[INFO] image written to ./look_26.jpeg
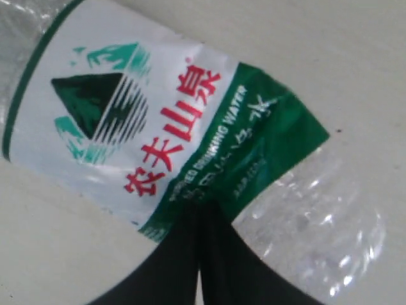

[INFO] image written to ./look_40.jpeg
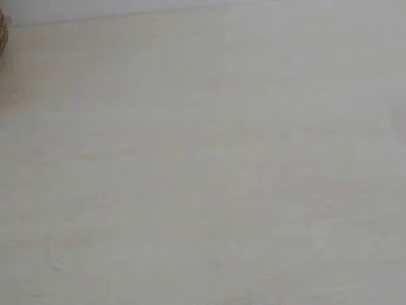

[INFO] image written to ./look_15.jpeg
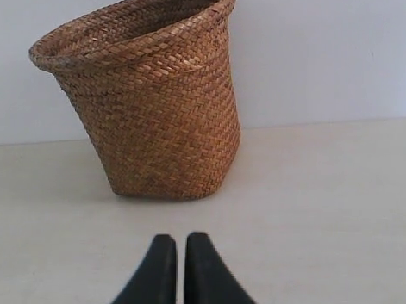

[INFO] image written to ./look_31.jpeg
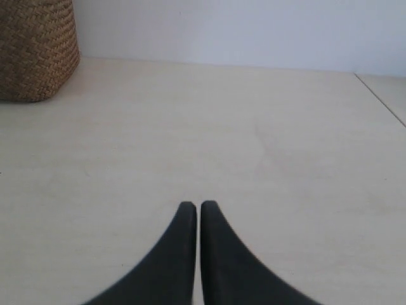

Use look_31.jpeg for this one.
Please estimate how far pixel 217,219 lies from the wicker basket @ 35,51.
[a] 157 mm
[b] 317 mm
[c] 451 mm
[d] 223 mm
[c]
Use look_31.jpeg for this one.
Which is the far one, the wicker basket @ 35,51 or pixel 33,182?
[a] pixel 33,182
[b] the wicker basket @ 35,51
[b]
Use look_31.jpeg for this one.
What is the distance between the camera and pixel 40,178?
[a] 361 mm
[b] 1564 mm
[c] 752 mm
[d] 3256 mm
[a]
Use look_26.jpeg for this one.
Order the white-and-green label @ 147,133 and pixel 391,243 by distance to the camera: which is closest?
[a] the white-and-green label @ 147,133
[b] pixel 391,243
[a]
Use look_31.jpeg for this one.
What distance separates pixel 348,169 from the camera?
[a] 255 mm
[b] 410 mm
[b]
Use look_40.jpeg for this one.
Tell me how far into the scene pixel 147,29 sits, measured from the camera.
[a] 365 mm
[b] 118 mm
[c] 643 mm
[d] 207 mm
[c]
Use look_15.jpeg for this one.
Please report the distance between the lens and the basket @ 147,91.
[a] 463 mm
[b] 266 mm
[a]
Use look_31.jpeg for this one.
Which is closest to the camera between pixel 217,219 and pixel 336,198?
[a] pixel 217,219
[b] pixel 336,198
[a]
